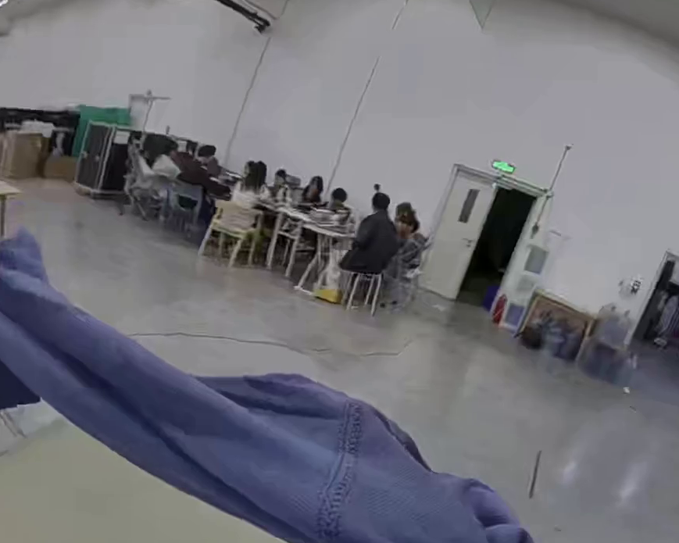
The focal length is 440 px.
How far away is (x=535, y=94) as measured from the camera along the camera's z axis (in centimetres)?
622.0

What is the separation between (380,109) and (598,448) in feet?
20.343

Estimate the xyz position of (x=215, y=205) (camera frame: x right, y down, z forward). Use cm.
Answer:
(-168.7, -92.5, 600.5)

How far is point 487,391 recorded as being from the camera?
3.712 meters

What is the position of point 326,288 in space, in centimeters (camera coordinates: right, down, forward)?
(-14.1, 18.8, 509.6)

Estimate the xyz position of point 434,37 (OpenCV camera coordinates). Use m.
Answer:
(1.253, -3.954, 6.873)

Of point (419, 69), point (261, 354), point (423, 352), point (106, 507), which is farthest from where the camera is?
point (419, 69)

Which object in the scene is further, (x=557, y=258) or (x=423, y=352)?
(x=557, y=258)

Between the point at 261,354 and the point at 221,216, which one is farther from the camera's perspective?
the point at 221,216

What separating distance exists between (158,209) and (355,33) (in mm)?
4314

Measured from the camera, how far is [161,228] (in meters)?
6.452

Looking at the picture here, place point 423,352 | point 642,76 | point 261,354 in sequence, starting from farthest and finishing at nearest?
1. point 642,76
2. point 423,352
3. point 261,354

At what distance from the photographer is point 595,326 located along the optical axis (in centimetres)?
550.3

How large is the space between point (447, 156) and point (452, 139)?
0.289 m

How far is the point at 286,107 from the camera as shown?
813.6 centimetres

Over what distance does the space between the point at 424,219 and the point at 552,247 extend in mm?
2073

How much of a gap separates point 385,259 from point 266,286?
1.333 m

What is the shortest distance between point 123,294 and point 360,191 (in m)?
4.662

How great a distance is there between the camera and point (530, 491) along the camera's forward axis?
2.241 metres

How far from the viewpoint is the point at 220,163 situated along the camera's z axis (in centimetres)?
888.8

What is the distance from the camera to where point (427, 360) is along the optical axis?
406.5 cm

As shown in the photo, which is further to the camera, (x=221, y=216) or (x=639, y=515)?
(x=221, y=216)

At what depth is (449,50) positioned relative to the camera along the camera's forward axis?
677.5cm
